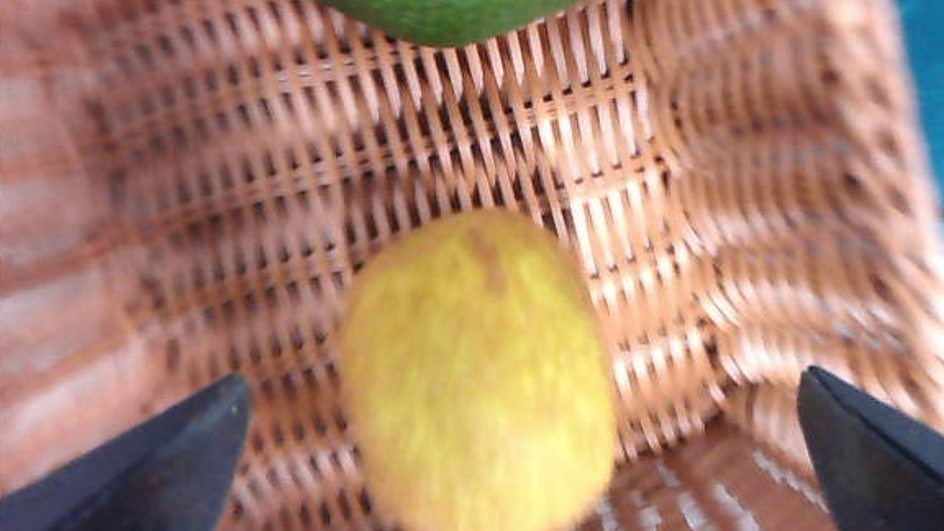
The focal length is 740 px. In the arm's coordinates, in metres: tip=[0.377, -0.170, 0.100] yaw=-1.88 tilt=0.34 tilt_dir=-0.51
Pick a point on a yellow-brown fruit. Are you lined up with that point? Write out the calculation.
Yellow-brown fruit: at (477, 384)
Spot straight below the gripper: (525, 363)
Gap right in the image ≈ -0.010 m
Gap up in the image ≈ -0.003 m
Image right, in the arm's axes = (cos(yaw), sin(yaw)) = (cos(-1.88), sin(-1.88)) = (-0.304, -0.953)
Image up, in the arm's axes = (-sin(yaw), cos(yaw)) = (0.953, -0.304)
Move = gap right × image right + gap up × image up = -0.010 × (-0.304, -0.953) + (-0.003) × (0.953, -0.304) = (0.000, 0.010) m
Goal = tip + move = (0.377, -0.170) + (0.000, 0.010) = (0.377, -0.160) m
Length of the move = √(0.000² + 0.010²) = 0.010 m
Lined up (within 0.02 m)? 0.010 < 0.02, so yes
